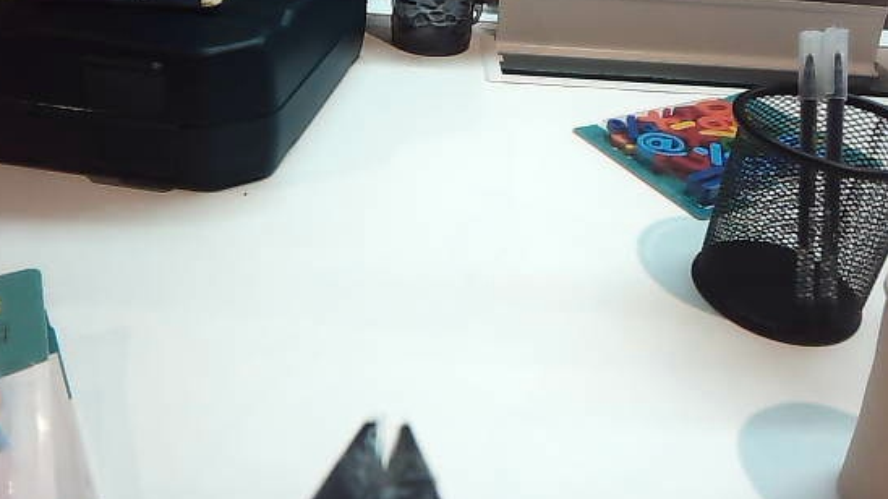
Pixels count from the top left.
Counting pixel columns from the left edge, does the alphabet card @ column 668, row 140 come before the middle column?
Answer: no
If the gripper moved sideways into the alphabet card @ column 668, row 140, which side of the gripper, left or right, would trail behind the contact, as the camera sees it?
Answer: left
